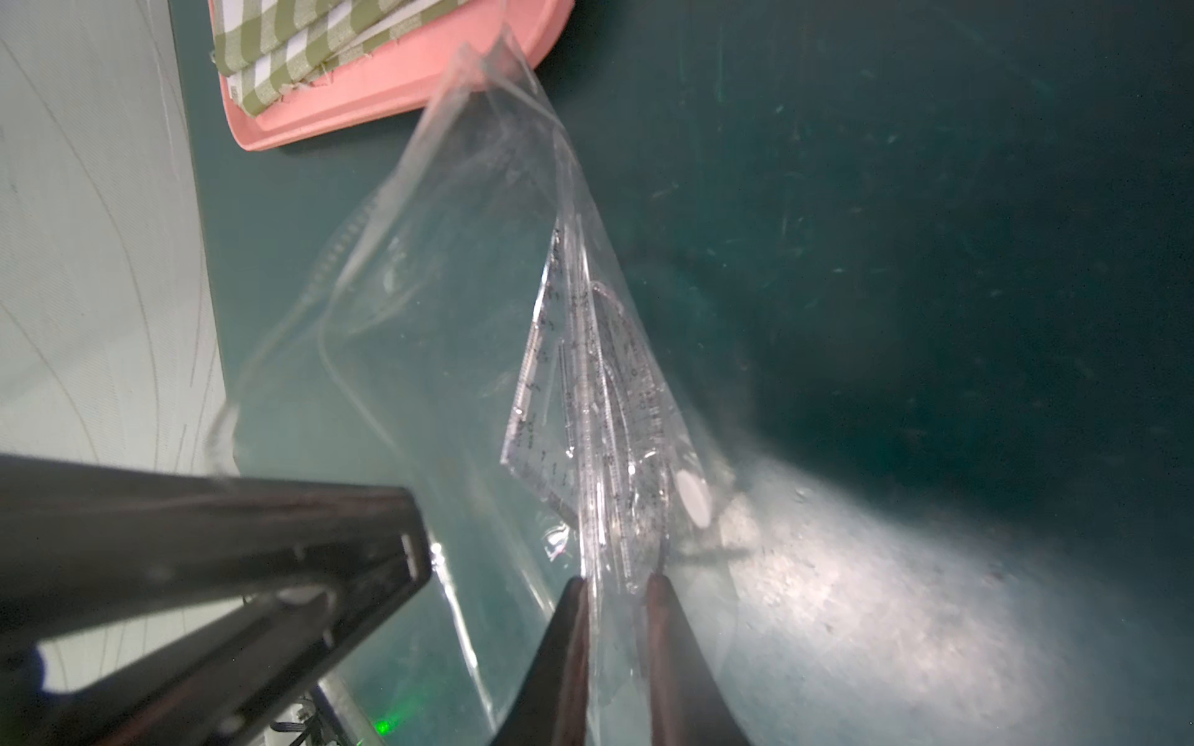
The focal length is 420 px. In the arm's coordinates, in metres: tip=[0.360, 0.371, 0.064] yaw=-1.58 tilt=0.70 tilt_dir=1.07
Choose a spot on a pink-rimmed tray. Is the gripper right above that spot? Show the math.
Pink-rimmed tray: pixel (387, 91)
Going straight down, the gripper lands at: (700, 517)
Offset right in the image ≈ -0.155 m
Offset up in the image ≈ 0.151 m
Image right, in the arm's axes = (cos(yaw), sin(yaw)) = (cos(-1.58), sin(-1.58)) = (-0.009, -1.000)
Image up, in the arm's axes = (-sin(yaw), cos(yaw)) = (1.000, -0.009)
Move = offset right × image right + offset up × image up = -0.155 × (-0.009, -1.000) + 0.151 × (1.000, -0.009) = (0.152, 0.154) m
Target = tip + move = (0.360, 0.371) + (0.152, 0.154) = (0.512, 0.525) m
Distance to move = √(0.152² + 0.154²) = 0.216 m
Lined up (within 0.02 m)? 0.216 ≥ 0.02, so no
